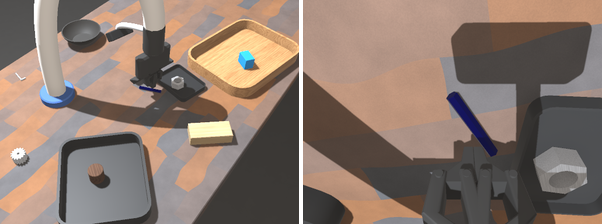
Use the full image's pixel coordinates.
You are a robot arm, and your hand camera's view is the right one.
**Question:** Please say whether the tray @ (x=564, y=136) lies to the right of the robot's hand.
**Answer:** Yes

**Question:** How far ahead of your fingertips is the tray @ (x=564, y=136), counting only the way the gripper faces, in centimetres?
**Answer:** Approximately 1.9cm

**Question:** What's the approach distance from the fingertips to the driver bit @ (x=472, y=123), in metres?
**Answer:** Approximately 0.017m

